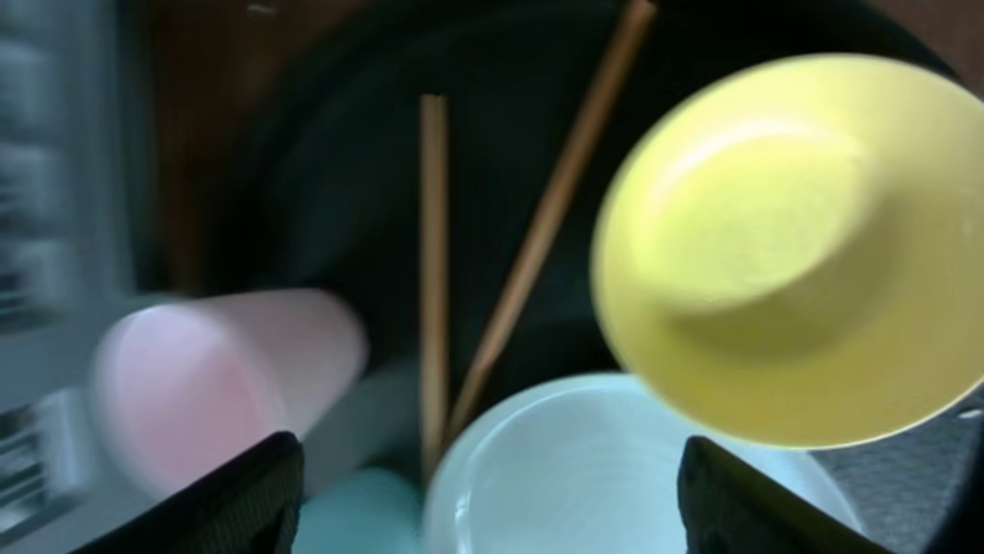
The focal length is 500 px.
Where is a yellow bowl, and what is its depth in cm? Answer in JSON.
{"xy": [787, 259], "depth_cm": 19.0}
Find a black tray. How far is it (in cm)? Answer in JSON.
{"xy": [315, 210], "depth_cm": 24.7}
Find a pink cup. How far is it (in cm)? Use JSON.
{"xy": [226, 370], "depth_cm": 18.0}
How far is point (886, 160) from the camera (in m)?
0.165
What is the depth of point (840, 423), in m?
0.155
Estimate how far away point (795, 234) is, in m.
0.187
